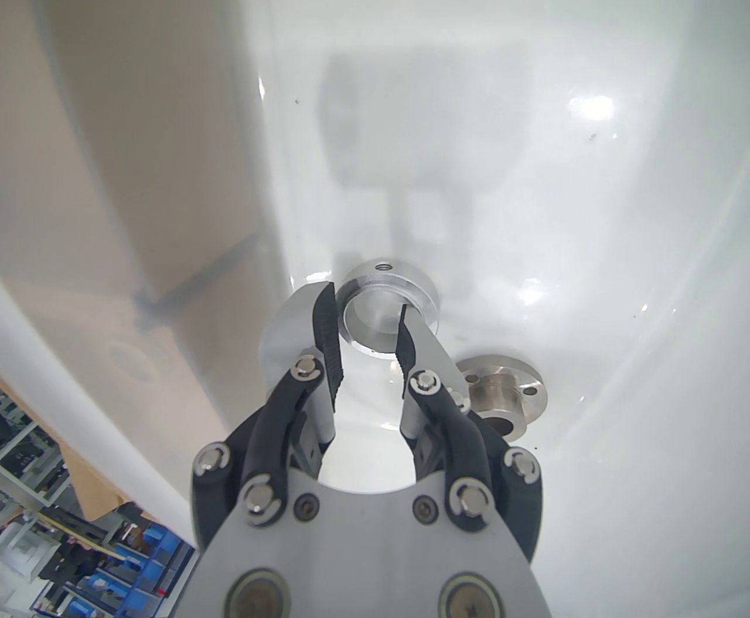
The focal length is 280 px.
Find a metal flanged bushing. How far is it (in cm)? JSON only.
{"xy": [506, 391], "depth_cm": 13.4}
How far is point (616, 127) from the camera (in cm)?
8.3
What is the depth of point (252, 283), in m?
0.125
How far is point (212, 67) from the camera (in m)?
0.082
